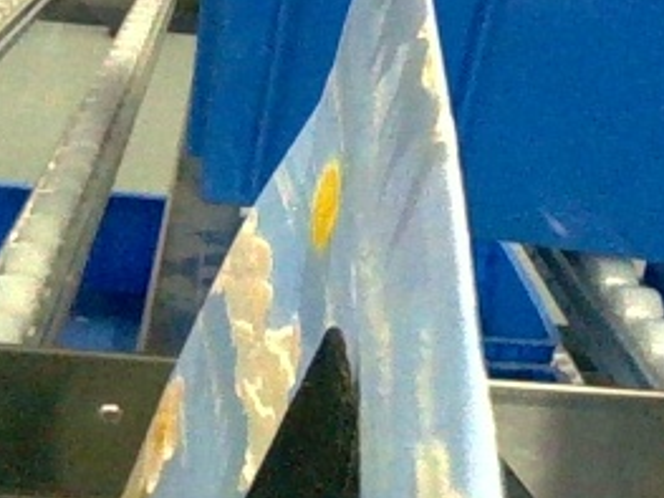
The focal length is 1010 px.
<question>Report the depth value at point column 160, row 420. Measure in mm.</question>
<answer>188mm</answer>
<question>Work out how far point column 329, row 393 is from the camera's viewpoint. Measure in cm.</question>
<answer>8.7cm</answer>
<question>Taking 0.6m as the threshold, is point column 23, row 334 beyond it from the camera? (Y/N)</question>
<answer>N</answer>
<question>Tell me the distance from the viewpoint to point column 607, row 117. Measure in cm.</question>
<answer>53.4cm</answer>
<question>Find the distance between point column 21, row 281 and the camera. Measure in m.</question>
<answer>0.497m</answer>
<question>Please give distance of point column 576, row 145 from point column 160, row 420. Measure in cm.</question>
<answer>39.8cm</answer>
